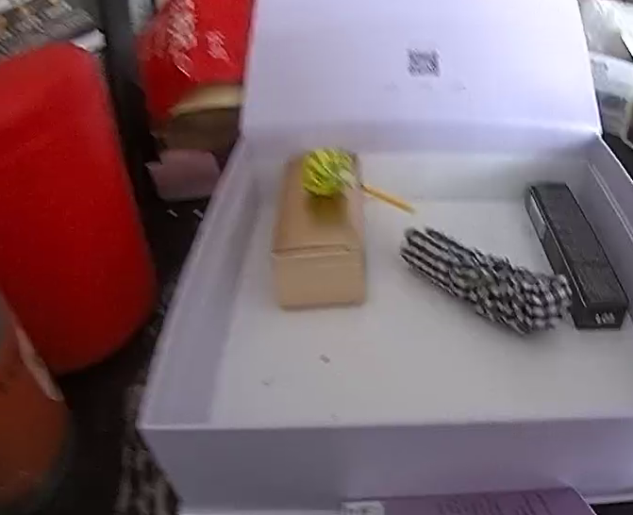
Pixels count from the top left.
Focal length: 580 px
Of the pair the spot at pixel x=201, y=218 and the spot at pixel x=65, y=448, the one farther out is the spot at pixel x=201, y=218.
The depth at the spot at pixel x=624, y=454 is 0.18 m.
The depth of the spot at pixel x=555, y=321 is 0.25 m.
The segment joining the spot at pixel x=204, y=163 and the spot at pixel x=65, y=448 has a length of 0.22 m.
Seen from the camera, of the spot at pixel x=376, y=224 and the spot at pixel x=17, y=100 the further one is the spot at pixel x=376, y=224.
The estimated distance from the spot at pixel x=555, y=321 to the spot at pixel x=376, y=224 is 0.14 m.
